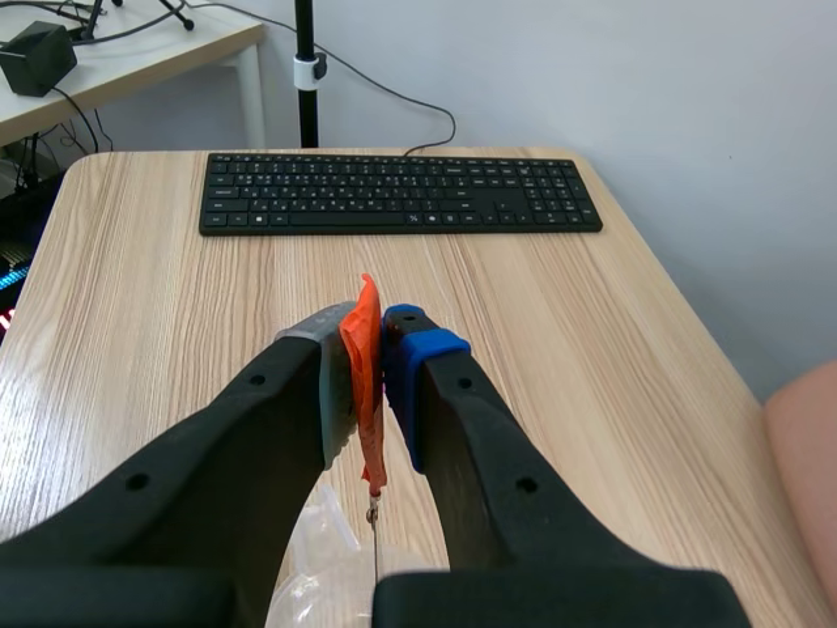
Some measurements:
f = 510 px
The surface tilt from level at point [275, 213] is 4°.
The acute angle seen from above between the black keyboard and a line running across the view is 8°.
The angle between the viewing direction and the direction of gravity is 40°.
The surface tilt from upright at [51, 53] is 3°.
